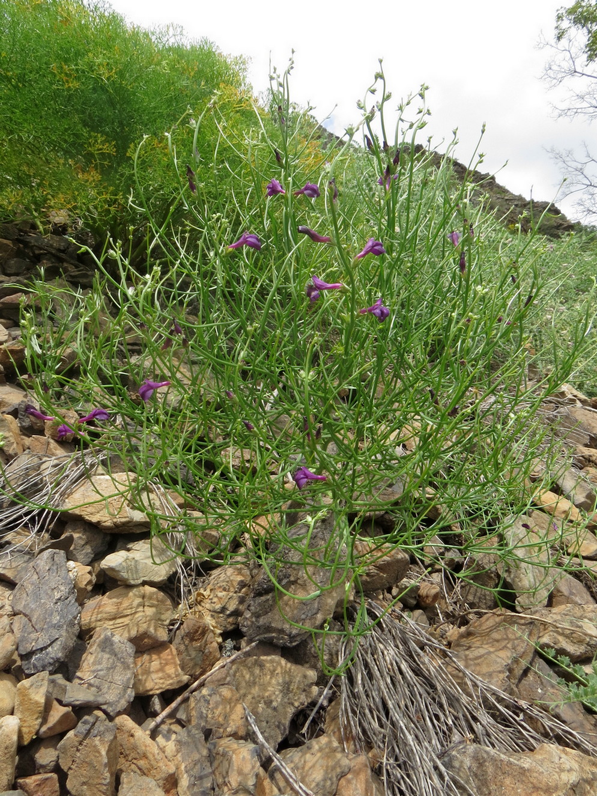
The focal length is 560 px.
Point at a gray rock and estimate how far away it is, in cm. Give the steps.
Location: (45, 614)
Endpoints: (41, 671), (50, 550)
Span in the image = √((50 − 41)² + (671 − 550)²) = 121 px
Physical span ≈ 8.1 cm
Depth = focal length × physical span ÷ span in the image = 560 × 8.1 ÷ 121 = 37.5 cm
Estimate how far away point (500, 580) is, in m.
0.514
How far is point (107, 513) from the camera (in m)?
0.461
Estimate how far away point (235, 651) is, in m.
0.423
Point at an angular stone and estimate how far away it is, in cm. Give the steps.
Location: (295, 586)
Endpoints: (263, 640), (335, 521)
Span in the image = √((335 − 263)² + (640 − 521)²) = 139 px
Physical span ≈ 10.5 cm
Depth = focal length × physical span ÷ span in the image = 560 × 10.5 ÷ 139 = 42.3 cm
